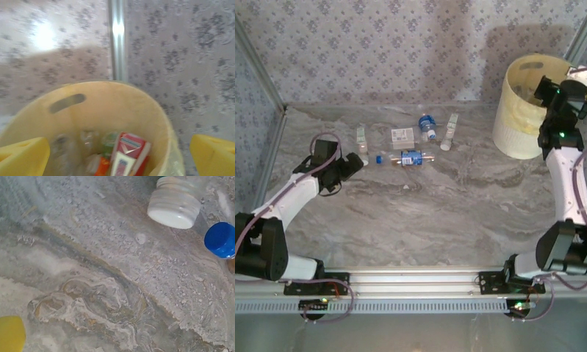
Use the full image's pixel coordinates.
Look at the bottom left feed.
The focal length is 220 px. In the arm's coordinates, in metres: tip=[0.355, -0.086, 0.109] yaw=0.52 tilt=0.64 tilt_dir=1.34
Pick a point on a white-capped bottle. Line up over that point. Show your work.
White-capped bottle: pixel (171, 209)
Where the gripper would land: (77, 290)
Gap right in the image ≈ 0.059 m
Gap up in the image ≈ 0.063 m
Image right, in the arm's axes = (cos(yaw), sin(yaw)) = (cos(0.52), sin(0.52)) = (0.868, 0.497)
Image up, in the arm's axes = (-sin(yaw), cos(yaw)) = (-0.497, 0.868)
Move = gap right × image right + gap up × image up = 0.059 × (0.868, 0.497) + 0.063 × (-0.497, 0.868) = (0.020, 0.084) m
New position = tip + move = (0.355, -0.086) + (0.020, 0.084) = (0.375, -0.002) m
Length of the move = √(0.020² + 0.084²) = 0.086 m
Lined up before the move (within 0.02 m)? 0.086 ≥ 0.02, so no
